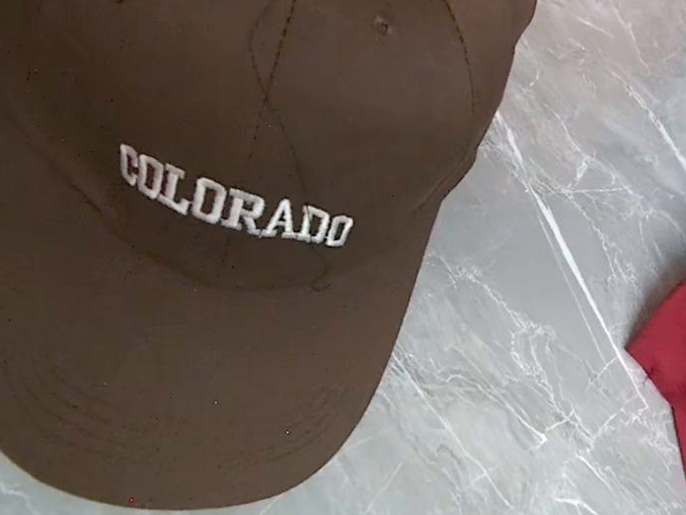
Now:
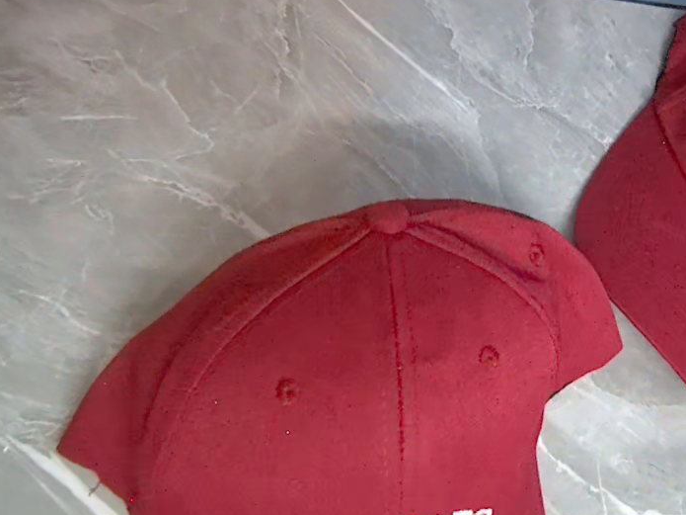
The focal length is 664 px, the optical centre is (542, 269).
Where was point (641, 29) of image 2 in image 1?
out of view
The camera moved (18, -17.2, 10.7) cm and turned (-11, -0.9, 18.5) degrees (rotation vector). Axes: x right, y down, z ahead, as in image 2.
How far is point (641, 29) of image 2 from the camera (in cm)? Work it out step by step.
In image 1: out of view, so can't triangulate
Estimated depth ≈ 43.6 cm
